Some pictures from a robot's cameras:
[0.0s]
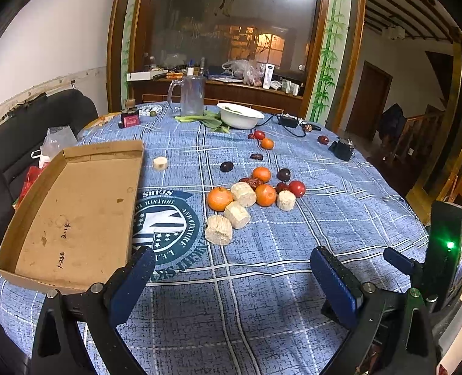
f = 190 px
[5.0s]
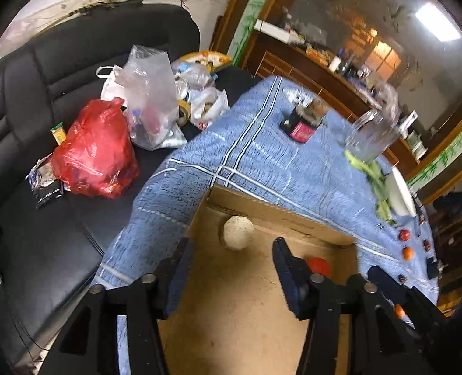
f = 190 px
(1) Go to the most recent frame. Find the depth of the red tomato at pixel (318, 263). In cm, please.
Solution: 18.0 cm
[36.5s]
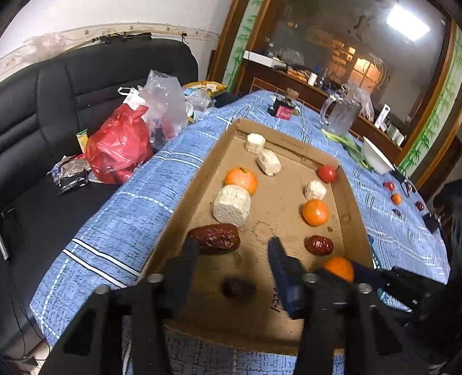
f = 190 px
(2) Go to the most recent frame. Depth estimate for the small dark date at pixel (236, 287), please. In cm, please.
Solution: 13.3 cm
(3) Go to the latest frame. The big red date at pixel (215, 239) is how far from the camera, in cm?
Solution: 14.0 cm
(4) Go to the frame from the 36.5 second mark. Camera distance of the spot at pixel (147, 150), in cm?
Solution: 58.8 cm
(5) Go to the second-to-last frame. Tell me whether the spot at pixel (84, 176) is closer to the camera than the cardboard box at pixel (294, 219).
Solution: no
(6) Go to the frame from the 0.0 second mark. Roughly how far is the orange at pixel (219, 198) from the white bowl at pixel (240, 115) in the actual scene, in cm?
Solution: 33.0 cm
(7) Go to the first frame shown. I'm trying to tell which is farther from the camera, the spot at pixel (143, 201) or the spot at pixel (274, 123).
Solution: the spot at pixel (274, 123)
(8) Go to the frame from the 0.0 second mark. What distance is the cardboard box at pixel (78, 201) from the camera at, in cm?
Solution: 22.8 cm
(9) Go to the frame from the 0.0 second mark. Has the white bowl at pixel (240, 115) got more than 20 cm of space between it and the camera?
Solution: yes
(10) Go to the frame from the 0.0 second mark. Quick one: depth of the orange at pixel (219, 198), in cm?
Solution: 25.7 cm
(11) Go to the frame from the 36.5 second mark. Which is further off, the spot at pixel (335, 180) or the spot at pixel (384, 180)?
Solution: the spot at pixel (384, 180)
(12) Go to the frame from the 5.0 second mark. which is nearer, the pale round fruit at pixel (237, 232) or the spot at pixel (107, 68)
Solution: the pale round fruit at pixel (237, 232)
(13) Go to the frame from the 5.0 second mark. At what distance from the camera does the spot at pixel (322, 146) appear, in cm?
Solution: 35.5 cm
